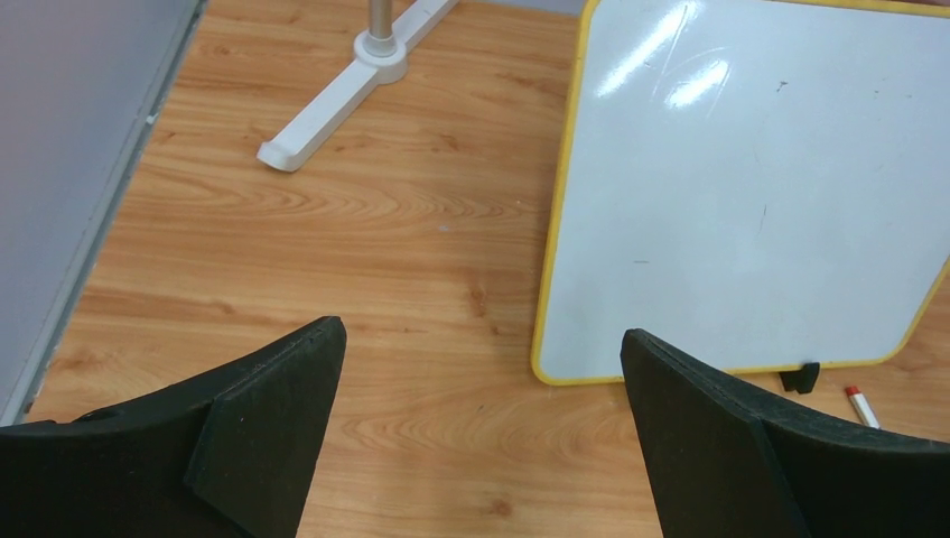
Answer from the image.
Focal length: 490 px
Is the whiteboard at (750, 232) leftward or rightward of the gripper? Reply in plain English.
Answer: Right, judging by the image.
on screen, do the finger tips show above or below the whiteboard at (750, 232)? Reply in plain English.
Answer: The finger tips appear below the whiteboard at (750, 232) in the photo.
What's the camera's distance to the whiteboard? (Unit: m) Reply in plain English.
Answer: 0.343 meters, roughly.
